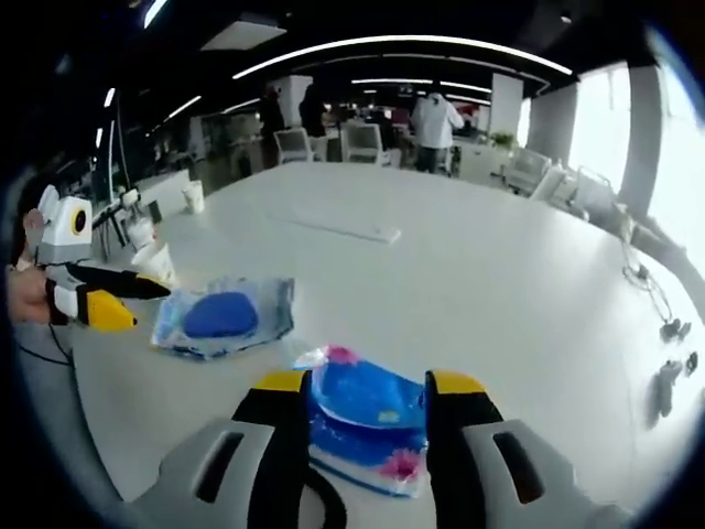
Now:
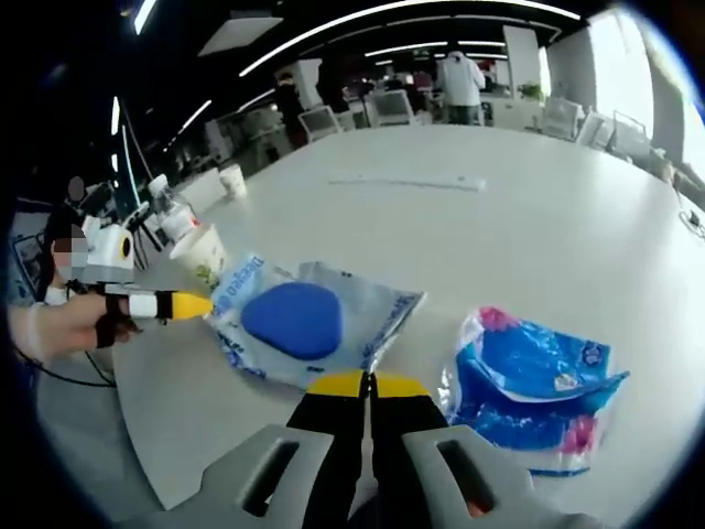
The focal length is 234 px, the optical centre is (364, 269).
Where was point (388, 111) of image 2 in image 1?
[359, 144]
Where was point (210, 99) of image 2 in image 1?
[201, 95]
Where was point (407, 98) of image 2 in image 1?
[379, 134]
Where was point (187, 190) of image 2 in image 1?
[157, 187]
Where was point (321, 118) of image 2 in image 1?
[295, 139]
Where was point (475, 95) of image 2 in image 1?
[447, 138]
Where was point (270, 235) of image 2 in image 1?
[211, 257]
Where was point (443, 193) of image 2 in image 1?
[356, 243]
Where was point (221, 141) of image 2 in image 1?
[201, 140]
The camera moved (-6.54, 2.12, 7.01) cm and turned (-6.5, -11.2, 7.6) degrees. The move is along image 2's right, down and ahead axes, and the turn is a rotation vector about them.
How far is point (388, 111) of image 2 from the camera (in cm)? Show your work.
Same point in image 1: (359, 144)
Lens distortion: too large to triangulate
Depth ≈ 212.3 cm
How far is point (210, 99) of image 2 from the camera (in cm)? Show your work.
Same point in image 1: (201, 95)
Lens distortion: too large to triangulate
Depth ≈ 315.7 cm
